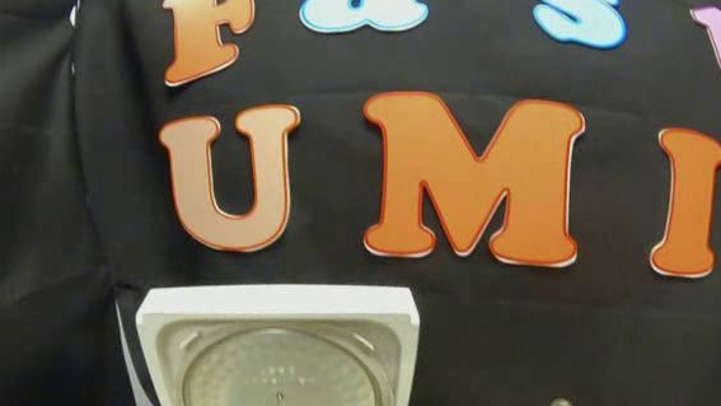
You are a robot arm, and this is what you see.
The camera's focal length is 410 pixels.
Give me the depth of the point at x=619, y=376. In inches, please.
~22.5 in
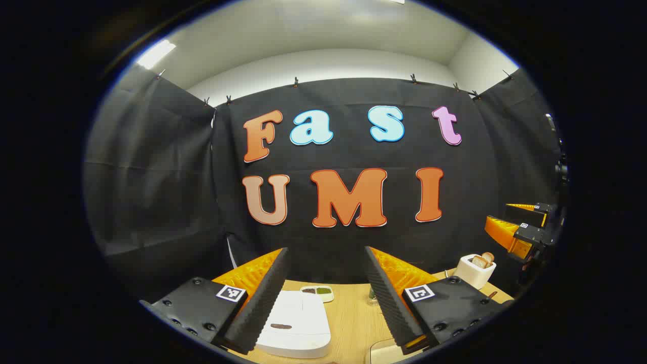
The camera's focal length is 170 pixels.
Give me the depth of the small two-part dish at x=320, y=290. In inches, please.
~25.3 in
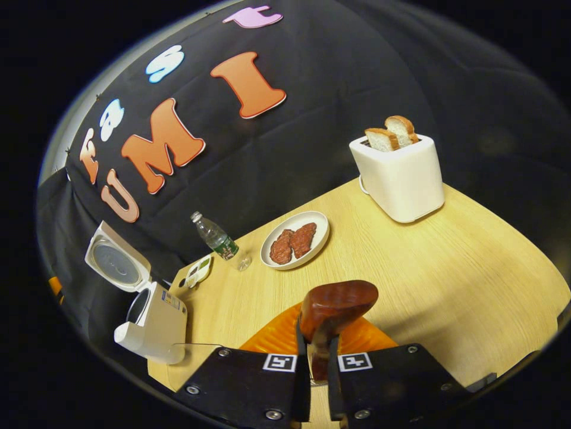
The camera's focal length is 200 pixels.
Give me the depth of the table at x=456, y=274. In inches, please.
~6.8 in
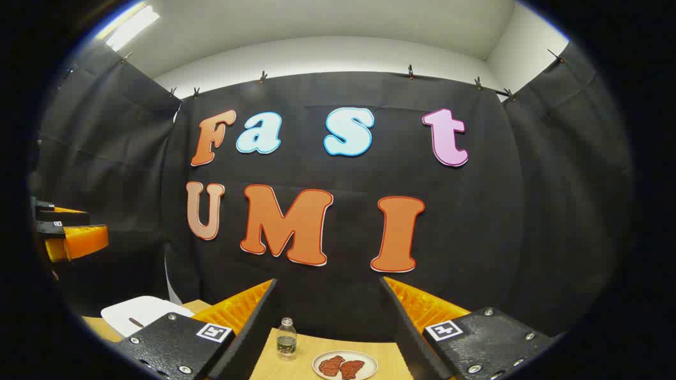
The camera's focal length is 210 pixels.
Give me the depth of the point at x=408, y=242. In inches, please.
~25.3 in
